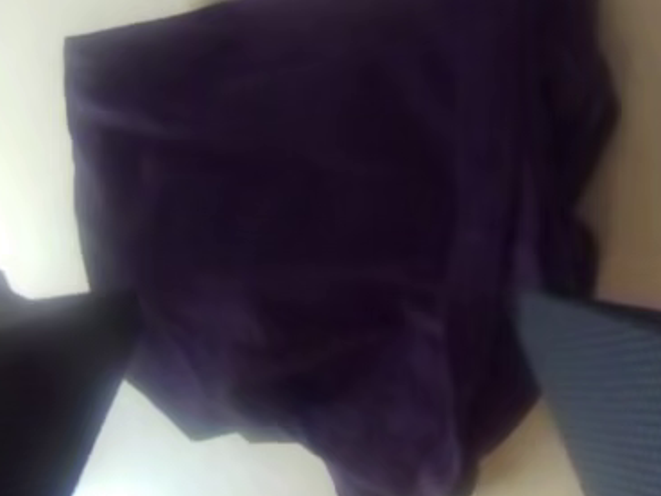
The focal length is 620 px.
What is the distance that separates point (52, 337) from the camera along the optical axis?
0.08 m

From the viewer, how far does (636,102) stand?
19.4 cm

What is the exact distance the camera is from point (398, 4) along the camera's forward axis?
0.20 metres

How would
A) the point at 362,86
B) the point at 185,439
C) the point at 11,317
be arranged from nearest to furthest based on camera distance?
1. the point at 11,317
2. the point at 362,86
3. the point at 185,439

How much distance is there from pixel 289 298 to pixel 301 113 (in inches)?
2.72

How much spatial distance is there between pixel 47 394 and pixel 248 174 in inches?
6.65

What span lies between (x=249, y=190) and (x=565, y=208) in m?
0.12

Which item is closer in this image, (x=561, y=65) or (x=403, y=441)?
(x=561, y=65)

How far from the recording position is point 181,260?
249 mm

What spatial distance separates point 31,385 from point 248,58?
0.18m

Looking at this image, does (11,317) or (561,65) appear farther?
(561,65)

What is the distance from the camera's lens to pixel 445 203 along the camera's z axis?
0.21m

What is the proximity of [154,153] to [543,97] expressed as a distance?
15.6 centimetres

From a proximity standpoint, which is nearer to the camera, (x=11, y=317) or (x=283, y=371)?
(x=11, y=317)

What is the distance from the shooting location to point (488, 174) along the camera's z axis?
0.639 ft

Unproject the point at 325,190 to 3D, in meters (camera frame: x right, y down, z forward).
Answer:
(-0.002, -0.021, 0.226)

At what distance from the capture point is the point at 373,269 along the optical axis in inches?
8.73

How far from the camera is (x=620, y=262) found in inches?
8.08

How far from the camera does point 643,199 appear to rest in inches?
7.77

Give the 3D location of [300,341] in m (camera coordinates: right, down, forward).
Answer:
(-0.011, 0.035, 0.232)

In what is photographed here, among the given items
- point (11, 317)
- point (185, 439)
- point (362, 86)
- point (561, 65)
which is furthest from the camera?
point (185, 439)

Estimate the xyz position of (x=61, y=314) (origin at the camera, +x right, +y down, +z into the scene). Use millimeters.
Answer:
(-38, 10, 82)
